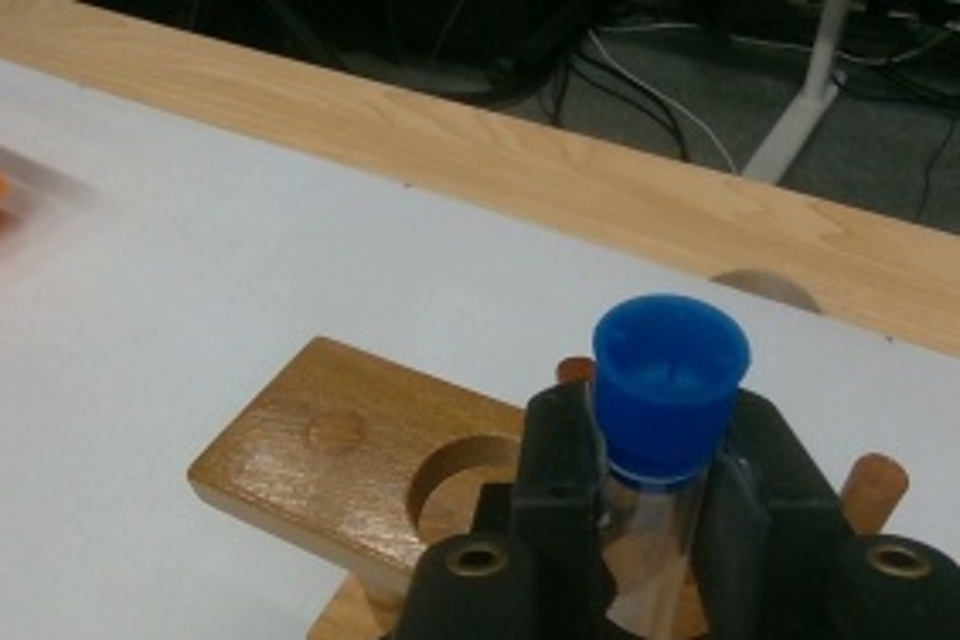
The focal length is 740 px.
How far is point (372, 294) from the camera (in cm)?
27.0
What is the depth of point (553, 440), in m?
0.086
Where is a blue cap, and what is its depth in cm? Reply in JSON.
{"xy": [668, 348], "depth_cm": 7.8}
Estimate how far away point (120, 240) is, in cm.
29.2
